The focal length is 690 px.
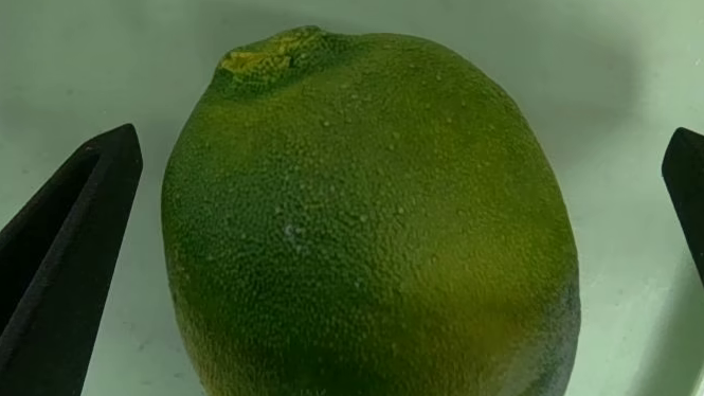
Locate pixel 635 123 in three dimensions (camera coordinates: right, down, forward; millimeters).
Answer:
(59, -16, 143)

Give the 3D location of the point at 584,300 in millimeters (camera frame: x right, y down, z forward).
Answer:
(53, 23, 157)

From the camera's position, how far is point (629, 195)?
149mm

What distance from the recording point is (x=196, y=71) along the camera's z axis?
0.450 feet

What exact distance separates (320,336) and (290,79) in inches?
1.31

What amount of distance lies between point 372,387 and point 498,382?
0.053ft

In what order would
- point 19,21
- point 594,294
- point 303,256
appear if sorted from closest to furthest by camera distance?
1. point 303,256
2. point 19,21
3. point 594,294

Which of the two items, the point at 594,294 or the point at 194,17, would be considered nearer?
the point at 194,17

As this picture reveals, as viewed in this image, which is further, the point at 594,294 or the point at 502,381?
the point at 594,294

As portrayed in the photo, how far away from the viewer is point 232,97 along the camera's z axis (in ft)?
0.300

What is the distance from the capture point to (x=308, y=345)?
83 mm

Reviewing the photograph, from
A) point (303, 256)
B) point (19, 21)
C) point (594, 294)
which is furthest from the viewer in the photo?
point (594, 294)

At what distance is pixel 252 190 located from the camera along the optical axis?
84 millimetres

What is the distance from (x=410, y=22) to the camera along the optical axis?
0.443 feet

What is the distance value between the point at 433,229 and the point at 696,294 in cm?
10.1

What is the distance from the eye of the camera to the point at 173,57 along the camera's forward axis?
0.136m

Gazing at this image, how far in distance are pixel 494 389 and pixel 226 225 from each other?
0.130ft

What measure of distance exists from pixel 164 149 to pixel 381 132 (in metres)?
0.072

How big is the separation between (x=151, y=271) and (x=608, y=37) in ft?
0.354

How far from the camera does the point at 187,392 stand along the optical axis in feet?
0.533

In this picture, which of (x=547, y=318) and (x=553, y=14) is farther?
(x=553, y=14)

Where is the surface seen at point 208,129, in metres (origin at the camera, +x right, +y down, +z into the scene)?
(-0.019, -0.009, 0.091)

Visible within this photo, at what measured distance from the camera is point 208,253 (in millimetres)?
87
